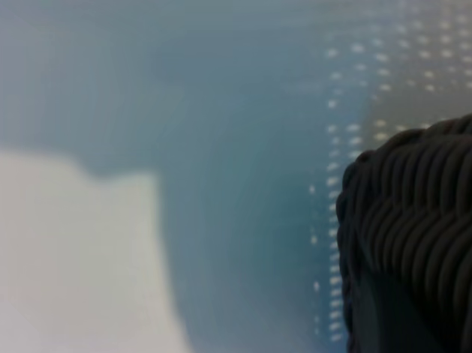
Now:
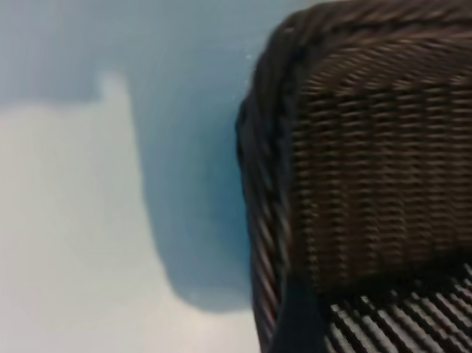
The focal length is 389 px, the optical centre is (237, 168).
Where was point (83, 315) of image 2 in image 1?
out of view
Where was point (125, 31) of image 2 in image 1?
out of view
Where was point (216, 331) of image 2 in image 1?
out of view
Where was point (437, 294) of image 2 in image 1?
out of view
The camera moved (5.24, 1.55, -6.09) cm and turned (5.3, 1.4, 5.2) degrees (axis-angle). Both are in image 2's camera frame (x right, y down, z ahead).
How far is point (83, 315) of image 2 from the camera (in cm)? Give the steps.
Same point in image 1: out of view, so can't triangulate
Estimated depth: about 20.2 cm
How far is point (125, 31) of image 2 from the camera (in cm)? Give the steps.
Same point in image 1: out of view, so can't triangulate
Estimated depth: about 19.3 cm
